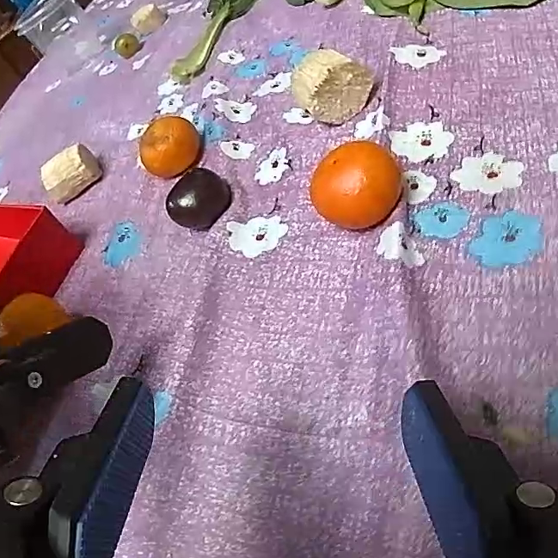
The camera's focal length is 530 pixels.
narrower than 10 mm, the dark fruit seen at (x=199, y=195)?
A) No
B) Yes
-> A) No
